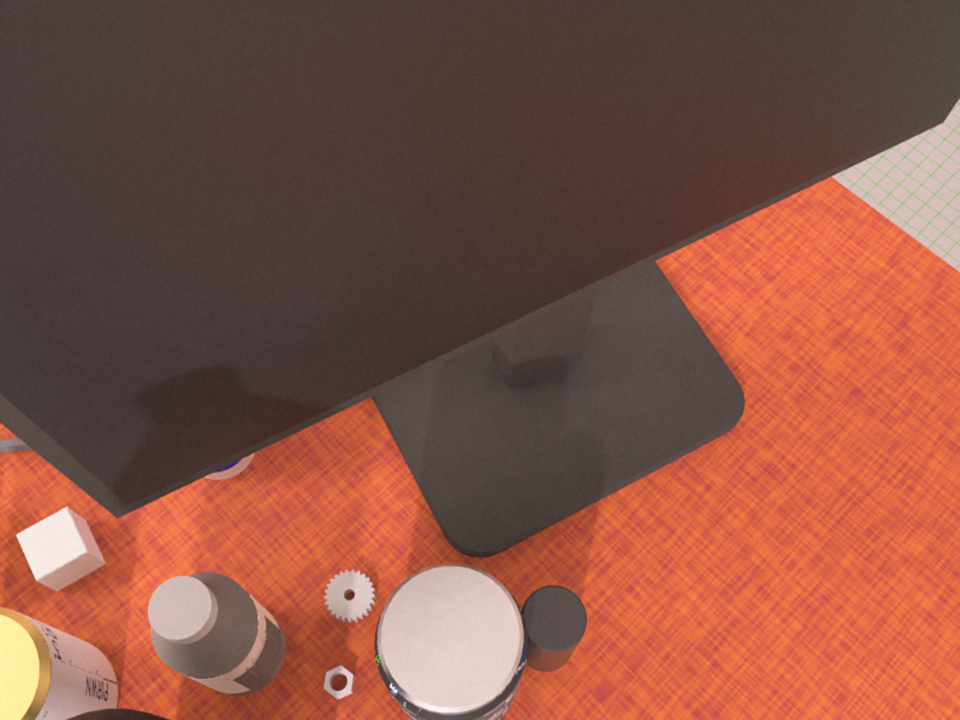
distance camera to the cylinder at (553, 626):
53cm
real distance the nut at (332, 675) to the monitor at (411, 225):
31cm
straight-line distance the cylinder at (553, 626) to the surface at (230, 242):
28cm
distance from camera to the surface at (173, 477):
50cm
